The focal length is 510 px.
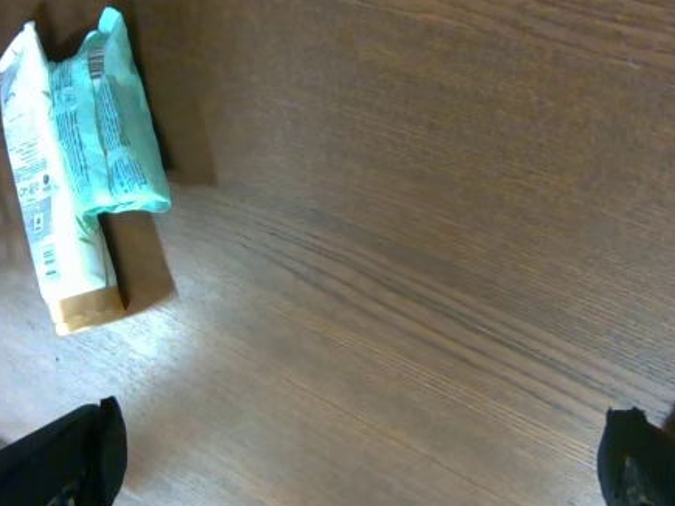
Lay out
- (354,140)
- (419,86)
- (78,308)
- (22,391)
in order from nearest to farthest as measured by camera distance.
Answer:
(419,86)
(354,140)
(78,308)
(22,391)

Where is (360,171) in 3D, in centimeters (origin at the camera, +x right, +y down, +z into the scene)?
(1.3, -4.6, 28.7)

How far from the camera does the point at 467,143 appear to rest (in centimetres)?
25.9

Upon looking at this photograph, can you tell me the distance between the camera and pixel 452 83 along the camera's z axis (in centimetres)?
25.6

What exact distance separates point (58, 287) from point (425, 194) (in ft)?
0.843

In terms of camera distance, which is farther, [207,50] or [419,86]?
[207,50]

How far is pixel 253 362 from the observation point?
1.139ft

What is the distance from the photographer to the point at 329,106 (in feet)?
0.942

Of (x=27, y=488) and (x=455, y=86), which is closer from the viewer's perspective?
(x=27, y=488)

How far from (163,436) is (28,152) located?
23.6 centimetres

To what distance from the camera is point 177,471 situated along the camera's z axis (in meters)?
0.401

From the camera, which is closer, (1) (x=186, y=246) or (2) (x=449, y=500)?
(2) (x=449, y=500)

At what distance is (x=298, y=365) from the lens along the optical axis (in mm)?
331

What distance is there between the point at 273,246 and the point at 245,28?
132 mm

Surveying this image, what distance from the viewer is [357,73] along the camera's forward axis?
0.907ft

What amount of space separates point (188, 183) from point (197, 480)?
23.0 cm

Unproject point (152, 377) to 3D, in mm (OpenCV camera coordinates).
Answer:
(-143, 97, 393)

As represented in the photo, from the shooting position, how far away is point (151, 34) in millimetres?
331

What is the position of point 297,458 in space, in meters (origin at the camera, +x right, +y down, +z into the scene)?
(-0.028, 0.142, 0.347)

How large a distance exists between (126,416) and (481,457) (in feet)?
0.942

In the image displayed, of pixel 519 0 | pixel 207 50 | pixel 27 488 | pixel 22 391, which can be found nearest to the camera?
pixel 27 488

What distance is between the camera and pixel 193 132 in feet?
1.088

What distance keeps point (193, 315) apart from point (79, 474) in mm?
282
